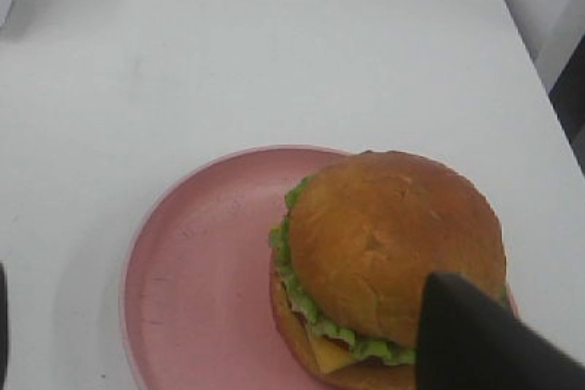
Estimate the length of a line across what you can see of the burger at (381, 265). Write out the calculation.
Real size ≈ 11.0 cm
Edge pixels: (291, 349), (471, 182)
Size in pixels = √((471 - 291)² + (349 - 182)²) = 246 px
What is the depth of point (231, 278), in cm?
38.0
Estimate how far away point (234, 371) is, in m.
0.347
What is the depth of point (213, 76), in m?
0.511
